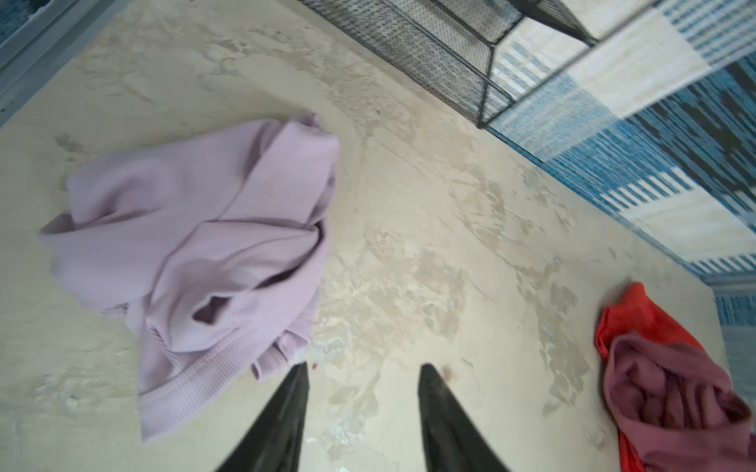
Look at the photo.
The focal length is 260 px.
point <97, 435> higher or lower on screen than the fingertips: lower
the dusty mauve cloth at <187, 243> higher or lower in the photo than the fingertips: higher
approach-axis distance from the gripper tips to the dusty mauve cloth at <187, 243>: 8.8 cm
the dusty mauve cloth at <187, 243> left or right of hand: left
